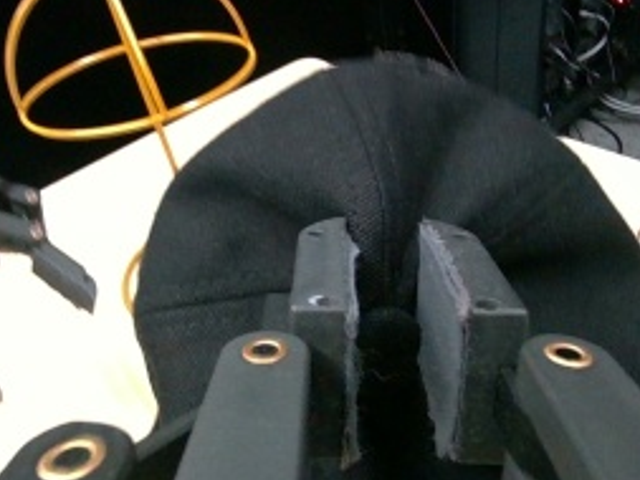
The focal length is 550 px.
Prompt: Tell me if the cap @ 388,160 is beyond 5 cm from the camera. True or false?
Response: True.

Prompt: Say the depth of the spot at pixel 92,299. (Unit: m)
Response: 0.290 m.

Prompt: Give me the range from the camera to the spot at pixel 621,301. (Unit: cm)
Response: 11.9 cm.

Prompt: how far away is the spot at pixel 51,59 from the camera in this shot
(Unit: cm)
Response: 115.3 cm.

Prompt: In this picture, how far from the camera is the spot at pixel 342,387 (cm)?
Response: 7.8 cm.

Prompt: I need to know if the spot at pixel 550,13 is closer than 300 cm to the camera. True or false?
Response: True.

